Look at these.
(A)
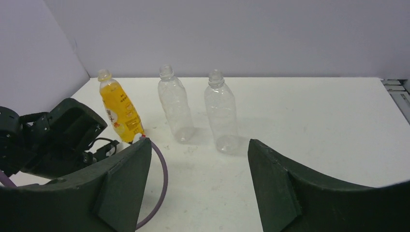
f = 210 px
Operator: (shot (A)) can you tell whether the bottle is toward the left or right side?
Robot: Left
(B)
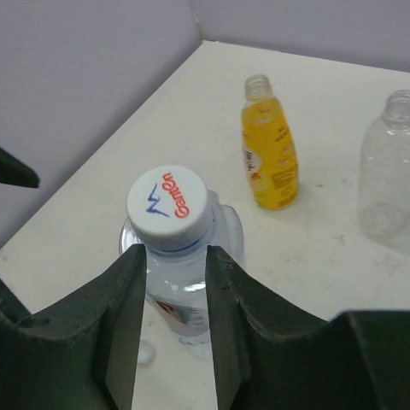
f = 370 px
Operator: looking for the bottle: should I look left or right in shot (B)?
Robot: Right
